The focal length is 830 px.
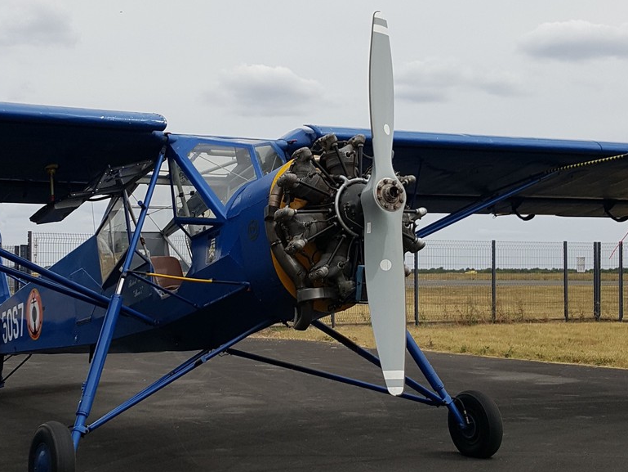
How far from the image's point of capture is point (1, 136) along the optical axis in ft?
23.5

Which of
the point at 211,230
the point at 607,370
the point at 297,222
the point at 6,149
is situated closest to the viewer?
the point at 297,222

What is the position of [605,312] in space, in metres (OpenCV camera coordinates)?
(8.74, 2.29, 25.40)

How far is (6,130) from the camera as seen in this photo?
702cm

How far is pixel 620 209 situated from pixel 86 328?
26.0 feet

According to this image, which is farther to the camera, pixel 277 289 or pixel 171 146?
pixel 171 146

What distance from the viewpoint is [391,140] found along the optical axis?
219 inches

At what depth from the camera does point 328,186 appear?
18.0 feet

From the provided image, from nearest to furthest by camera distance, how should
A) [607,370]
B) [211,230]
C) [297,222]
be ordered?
[297,222] < [211,230] < [607,370]

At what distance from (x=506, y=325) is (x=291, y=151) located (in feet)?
53.0

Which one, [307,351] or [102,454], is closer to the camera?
[102,454]

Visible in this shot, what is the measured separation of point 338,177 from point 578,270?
68.6 ft

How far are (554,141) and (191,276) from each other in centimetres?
429

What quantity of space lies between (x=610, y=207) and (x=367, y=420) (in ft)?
18.1

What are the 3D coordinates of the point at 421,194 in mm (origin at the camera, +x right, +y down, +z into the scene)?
(1374, -532, 10696)

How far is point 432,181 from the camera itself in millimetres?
9727

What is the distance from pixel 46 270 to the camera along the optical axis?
21.9ft

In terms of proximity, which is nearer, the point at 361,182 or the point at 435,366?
the point at 361,182

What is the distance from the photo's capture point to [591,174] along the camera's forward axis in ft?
33.6

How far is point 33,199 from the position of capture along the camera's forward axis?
930cm

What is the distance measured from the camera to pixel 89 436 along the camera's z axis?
7838 millimetres

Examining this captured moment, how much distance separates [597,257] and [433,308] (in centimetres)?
506

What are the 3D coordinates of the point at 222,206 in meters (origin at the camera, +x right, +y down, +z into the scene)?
(-0.71, -0.23, 6.40)
